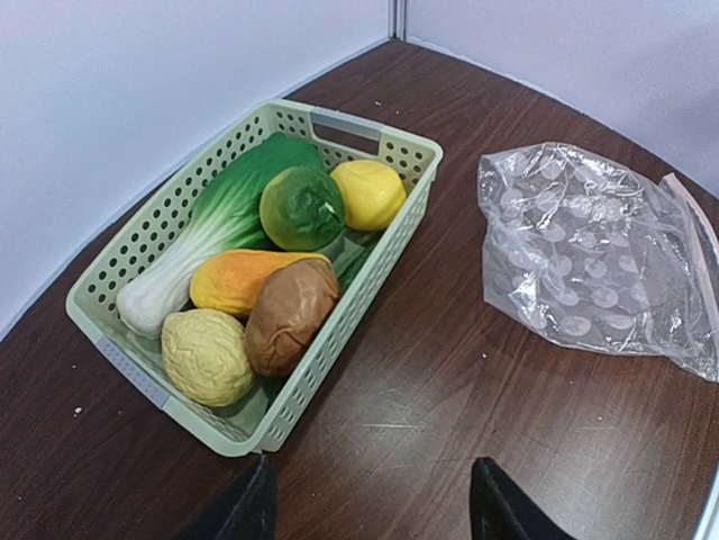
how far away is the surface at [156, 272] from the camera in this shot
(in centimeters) 28.4
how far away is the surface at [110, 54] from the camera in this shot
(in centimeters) 30.2
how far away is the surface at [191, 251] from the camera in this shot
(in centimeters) 29.5
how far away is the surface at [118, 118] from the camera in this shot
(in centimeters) 35.7
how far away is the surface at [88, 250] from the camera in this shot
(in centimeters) 37.6
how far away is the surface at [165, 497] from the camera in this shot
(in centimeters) 24.1
